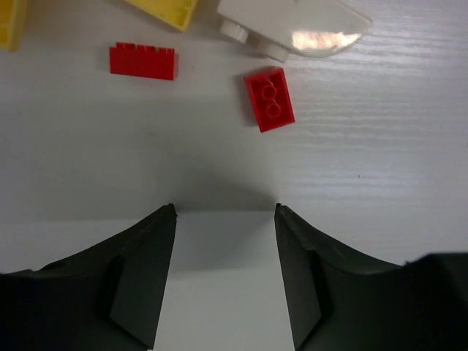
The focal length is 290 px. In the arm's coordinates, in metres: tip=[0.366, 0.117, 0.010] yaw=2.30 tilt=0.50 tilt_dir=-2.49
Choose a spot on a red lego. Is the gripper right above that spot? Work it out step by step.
Red lego: at (145, 61)
Where the gripper would land: (223, 208)
Offset right in the image ≈ -0.029 m
Offset up in the image ≈ 0.073 m
Image right, in the arm's axes = (cos(yaw), sin(yaw)) = (cos(2.30), sin(2.30)) = (-0.666, 0.746)
Image up, in the arm's axes = (-sin(yaw), cos(yaw)) = (-0.746, -0.666)
Move = offset right × image right + offset up × image up = -0.029 × (-0.666, 0.746) + 0.073 × (-0.746, -0.666) = (-0.035, -0.070) m
Goal = tip + move = (0.366, 0.117) + (-0.035, -0.070) = (0.331, 0.047) m
Length of the move = √((-0.035)² + (-0.070)²) = 0.078 m
Lined up (within 0.02 m)? 0.078 ≥ 0.02, so no
